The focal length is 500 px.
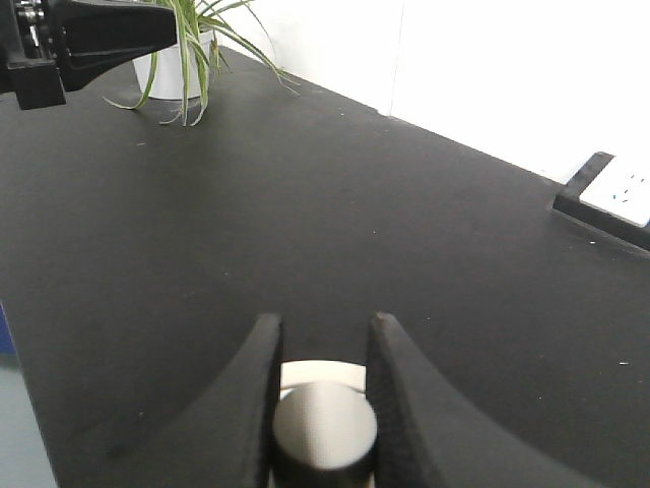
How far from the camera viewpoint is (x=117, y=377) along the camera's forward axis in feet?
1.37

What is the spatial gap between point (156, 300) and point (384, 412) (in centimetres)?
44.1

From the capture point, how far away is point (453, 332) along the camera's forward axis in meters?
0.48

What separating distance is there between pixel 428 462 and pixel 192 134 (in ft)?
2.89

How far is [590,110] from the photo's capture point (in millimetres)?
716

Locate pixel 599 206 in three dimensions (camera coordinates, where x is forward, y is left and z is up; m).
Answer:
(0.655, -0.359, 0.027)

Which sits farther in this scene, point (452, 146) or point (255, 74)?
point (255, 74)

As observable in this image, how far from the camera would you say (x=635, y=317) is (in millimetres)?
509

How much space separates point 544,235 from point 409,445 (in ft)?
2.06

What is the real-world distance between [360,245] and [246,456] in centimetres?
54.4

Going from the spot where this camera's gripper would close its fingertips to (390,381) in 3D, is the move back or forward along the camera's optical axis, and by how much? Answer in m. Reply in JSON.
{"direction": "back", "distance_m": 0.027}

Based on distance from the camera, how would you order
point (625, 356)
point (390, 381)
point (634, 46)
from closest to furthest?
point (390, 381) < point (625, 356) < point (634, 46)

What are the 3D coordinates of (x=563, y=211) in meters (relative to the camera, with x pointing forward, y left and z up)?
(0.694, -0.331, 0.022)

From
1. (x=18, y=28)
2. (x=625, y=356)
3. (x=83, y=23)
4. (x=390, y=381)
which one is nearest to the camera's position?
(x=390, y=381)

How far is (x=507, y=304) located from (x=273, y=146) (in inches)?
19.34

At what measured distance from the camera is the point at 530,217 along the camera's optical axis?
686 mm

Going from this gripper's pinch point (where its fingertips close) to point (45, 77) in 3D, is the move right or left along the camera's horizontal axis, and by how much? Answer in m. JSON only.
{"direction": "left", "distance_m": 0.126}

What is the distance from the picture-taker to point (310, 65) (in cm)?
120.2

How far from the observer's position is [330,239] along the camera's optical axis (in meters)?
0.61

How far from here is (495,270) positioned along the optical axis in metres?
0.57

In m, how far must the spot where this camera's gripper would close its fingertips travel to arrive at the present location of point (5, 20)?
0.23

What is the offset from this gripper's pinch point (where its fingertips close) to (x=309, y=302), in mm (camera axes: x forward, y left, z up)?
(388, 14, -46)

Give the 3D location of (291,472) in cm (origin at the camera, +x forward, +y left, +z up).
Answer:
(9.2, 0.6, -4.5)

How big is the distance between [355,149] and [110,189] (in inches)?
15.69

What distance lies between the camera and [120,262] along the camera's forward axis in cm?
55.4

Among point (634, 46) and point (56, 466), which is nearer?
point (56, 466)

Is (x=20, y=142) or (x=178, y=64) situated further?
(x=178, y=64)
